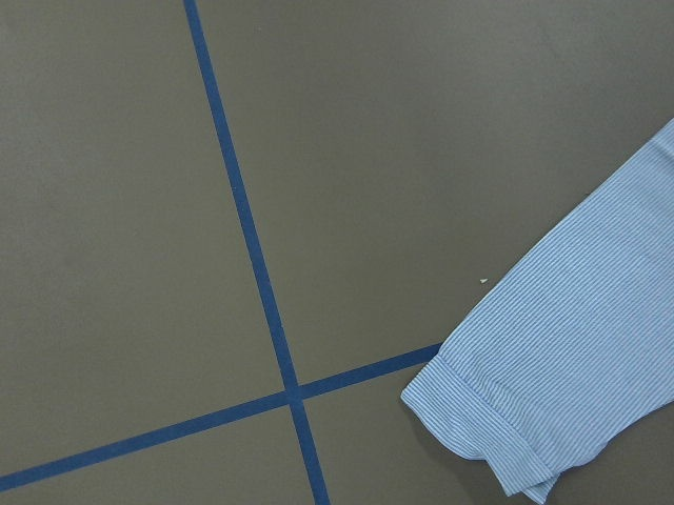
Query: Taking depth into account, what's the distance between the spot at (335, 185) and the spot at (54, 250)? Report lengths in millimeters.
Result: 225 mm
Query: 200 mm — is the spot at (335, 185) closer than that to the camera? (yes/no)
Result: No
Query: Distance of the spot at (661, 35) from the lens? Report lengths in millimeters.
Result: 405 mm
Query: What's the camera's distance to the spot at (54, 250)? Report lengths in millimeters.
Result: 380 mm
